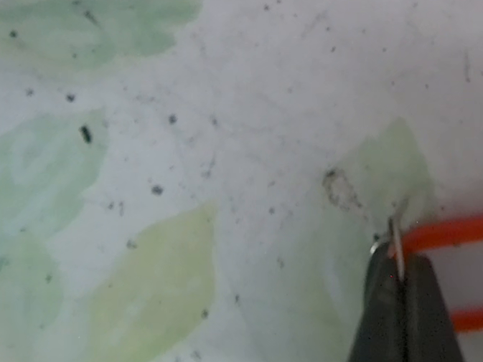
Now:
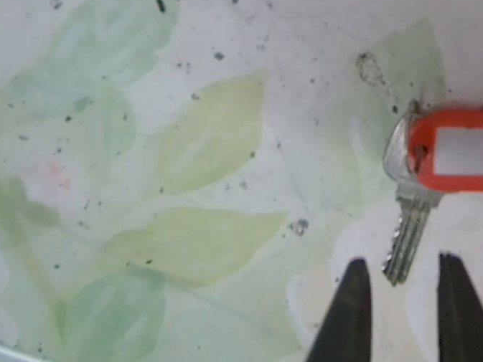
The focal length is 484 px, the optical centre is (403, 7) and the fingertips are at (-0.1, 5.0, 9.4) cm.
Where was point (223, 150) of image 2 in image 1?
[169, 311]
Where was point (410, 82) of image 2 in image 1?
[392, 201]
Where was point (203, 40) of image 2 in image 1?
[138, 172]
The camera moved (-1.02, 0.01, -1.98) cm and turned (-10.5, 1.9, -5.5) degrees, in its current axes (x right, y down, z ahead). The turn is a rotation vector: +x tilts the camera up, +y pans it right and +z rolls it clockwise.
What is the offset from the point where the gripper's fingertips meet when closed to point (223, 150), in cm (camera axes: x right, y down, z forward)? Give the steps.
Same point in image 1: (169, 311)
Lens distortion: small
With the camera's turn undone = (169, 311) rotated by (10.5, -1.9, 5.5) degrees = (148, 181)
Shift in x = 148 − 223 = -75 px
Pixels from centre = 148 − 403 = -255 px
Depth = (focal length × move right − pixels from centre × move ahead) / shift = (484 × (-1.02) − (-255) × (-1.98)) / (-75) = (-493.68 − 504.9) / (-75) = -998.58 / (-75) = 13.3 cm
Right of the camera ≈ -4.9 cm
Down from the camera ≈ 3.7 cm
From the fingertips = (right, down, depth) − fingertips = (-4.9, 3.7, 13.3) − (-0.1, 5.0, 9.4) = (-4.8, -1.3, 3.9) cm
Between the fingers? no
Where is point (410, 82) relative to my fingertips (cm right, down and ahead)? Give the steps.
Same point in image 1: (392, 201)
Lens distortion: small
With the camera's turn undone = (392, 201) rotated by (10.5, -1.9, 5.5) degrees = (363, 102)
Shift in x = 363 − 410 = -47 px
Pixels from centre = 363 − 403 = -40 px
Depth = (focal length × move right − pixels from centre × move ahead) / shift = (484 × (-1.02) − (-40) × (-1.98)) / (-47) = (-493.68 − 79.2) / (-47) = -572.88 / (-47) = 12.2 cm
Right of the camera = (x − centre x) × depth / focal length = (410 − 403) × 12.2 / 484 = 0.2 cm
Down from the camera = (y − centre y) × depth / focal length = (82 − 7) × 12.2 / 484 = 1.9 cm
From the fingertips = (right, down, depth) − fingertips = (0.2, 1.9, 12.2) − (-0.1, 5.0, 9.4) = (0.3, -3.1, 2.8) cm
Between the fingers? no
